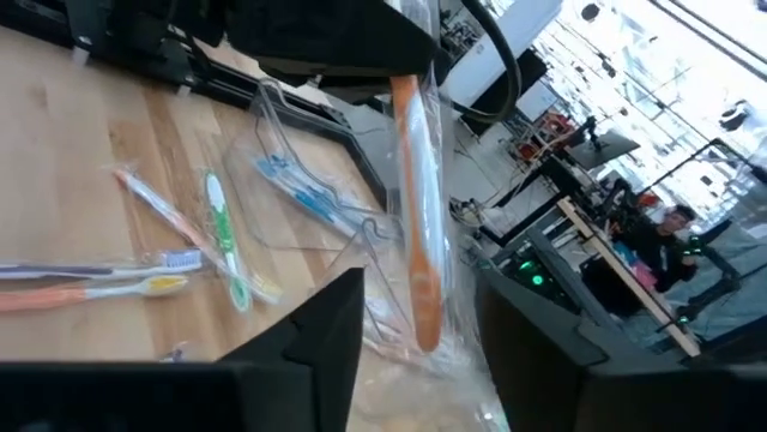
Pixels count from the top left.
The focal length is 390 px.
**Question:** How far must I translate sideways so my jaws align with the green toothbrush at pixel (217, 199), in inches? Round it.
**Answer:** Left: 7 in.

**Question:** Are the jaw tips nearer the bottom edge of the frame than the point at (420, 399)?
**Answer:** Nope.

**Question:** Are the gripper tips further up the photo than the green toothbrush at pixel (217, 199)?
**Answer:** Nope.

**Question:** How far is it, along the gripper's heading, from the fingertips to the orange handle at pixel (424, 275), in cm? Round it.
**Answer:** 2 cm.

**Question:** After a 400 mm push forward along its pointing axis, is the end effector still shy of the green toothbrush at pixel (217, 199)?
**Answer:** Nope.

